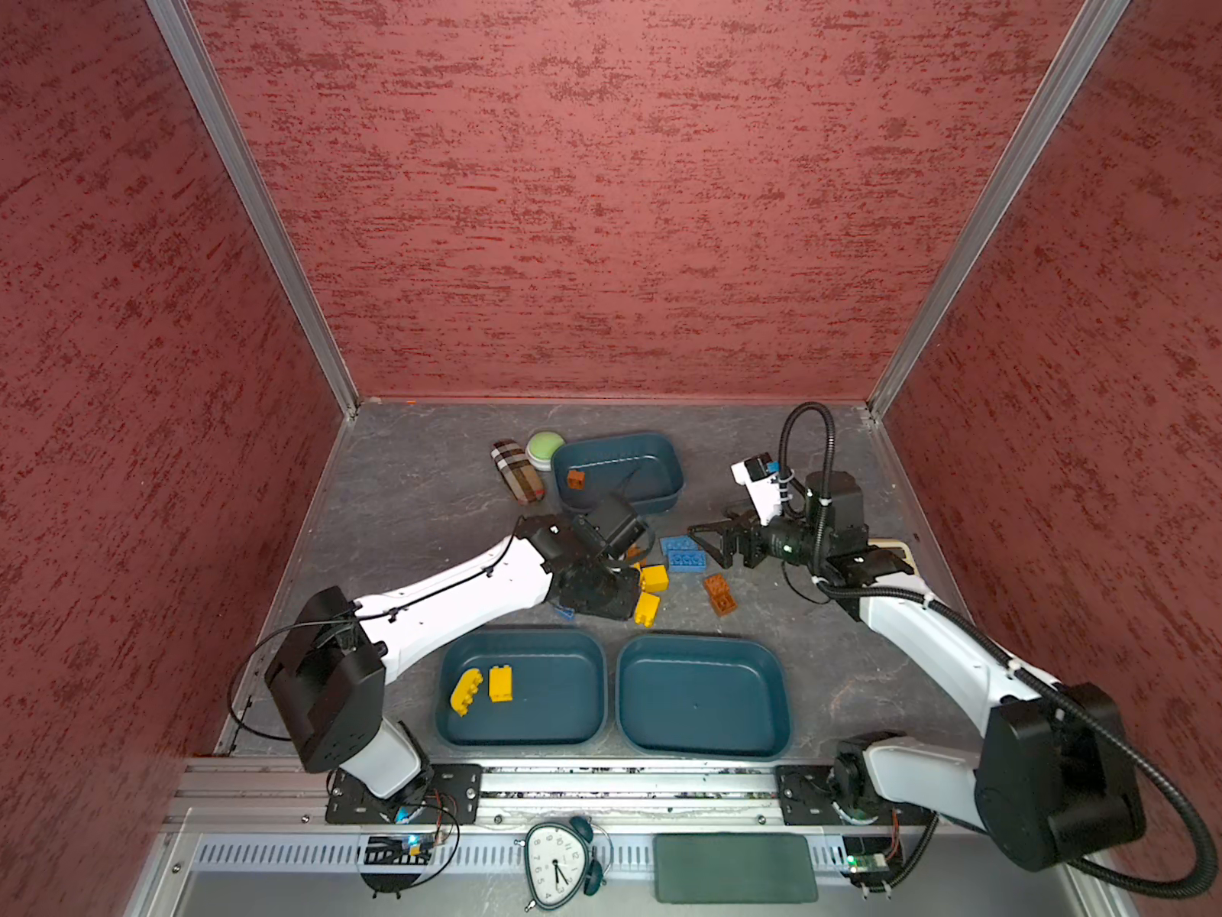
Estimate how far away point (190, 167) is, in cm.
78.0
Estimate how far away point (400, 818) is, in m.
0.670
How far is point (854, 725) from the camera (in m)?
0.824
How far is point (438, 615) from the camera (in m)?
0.478
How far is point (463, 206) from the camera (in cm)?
93.2
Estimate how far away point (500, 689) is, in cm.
81.4
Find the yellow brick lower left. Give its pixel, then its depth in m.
(502, 678), 0.832 m
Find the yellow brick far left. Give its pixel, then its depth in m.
(463, 691), 0.812 m
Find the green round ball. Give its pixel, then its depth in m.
(539, 449), 1.122 m
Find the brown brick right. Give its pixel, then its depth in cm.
(721, 591), 94.2 cm
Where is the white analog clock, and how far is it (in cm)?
(556, 860), 66.9 cm
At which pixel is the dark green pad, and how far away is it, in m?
(690, 869), 0.680 m
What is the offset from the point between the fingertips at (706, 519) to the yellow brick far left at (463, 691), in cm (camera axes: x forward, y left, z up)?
-2.5, 36.2, -25.0
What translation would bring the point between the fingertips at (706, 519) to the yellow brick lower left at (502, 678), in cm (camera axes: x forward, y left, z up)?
-0.5, 30.8, -23.8
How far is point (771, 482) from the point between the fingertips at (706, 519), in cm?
12.9
